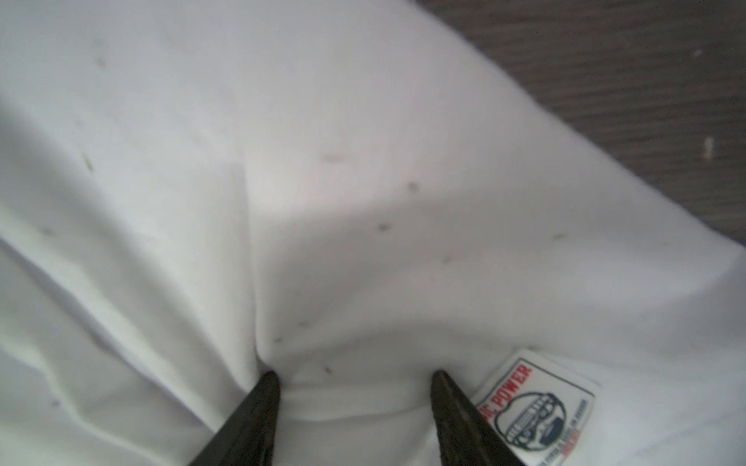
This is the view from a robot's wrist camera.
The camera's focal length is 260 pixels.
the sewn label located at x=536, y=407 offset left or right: Right by 6.0 centimetres.
